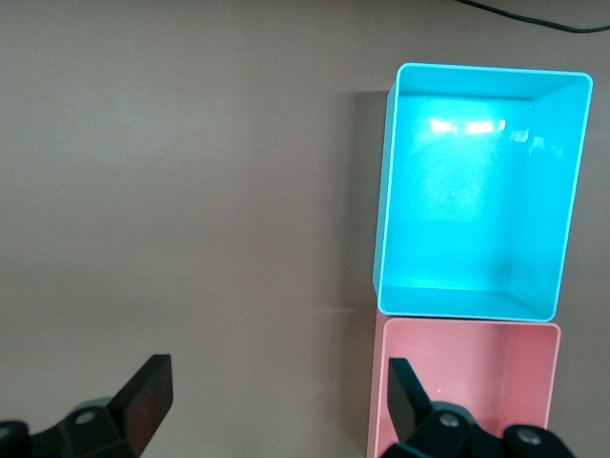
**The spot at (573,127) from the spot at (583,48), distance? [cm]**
15.9

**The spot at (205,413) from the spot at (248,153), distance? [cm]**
44.3

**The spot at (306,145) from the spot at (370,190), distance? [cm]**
11.9

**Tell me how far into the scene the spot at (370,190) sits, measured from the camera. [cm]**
56.9

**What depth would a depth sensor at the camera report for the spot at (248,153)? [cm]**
56.2

